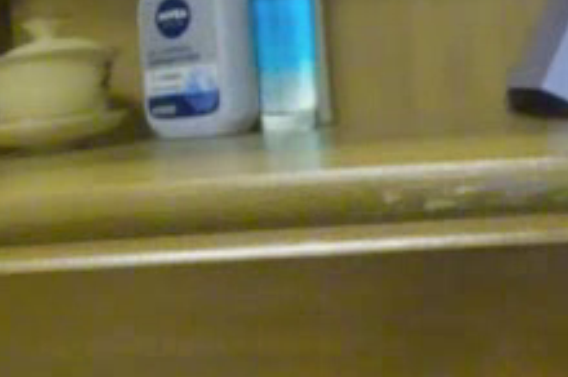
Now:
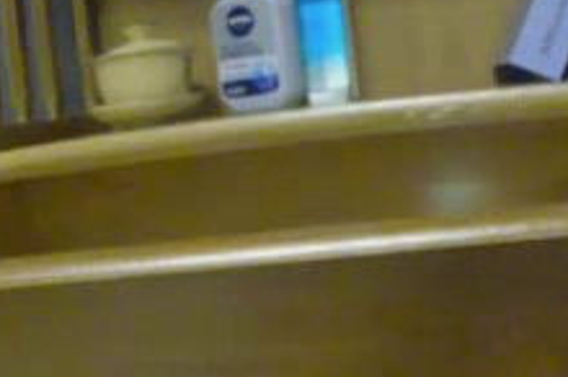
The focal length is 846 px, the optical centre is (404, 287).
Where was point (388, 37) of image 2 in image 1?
[372, 46]
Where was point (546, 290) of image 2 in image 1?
moved
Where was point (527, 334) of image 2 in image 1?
moved
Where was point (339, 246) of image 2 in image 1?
moved
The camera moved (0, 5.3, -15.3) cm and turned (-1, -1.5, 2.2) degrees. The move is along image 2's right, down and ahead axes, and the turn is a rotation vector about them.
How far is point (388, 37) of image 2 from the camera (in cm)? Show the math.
Same point in image 1: (372, 46)
Lens distortion: too large to triangulate
Estimated depth ≈ 64.8 cm
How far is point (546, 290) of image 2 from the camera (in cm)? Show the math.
Same point in image 1: it moved, so can't triangulate
Estimated depth ≈ 13.8 cm
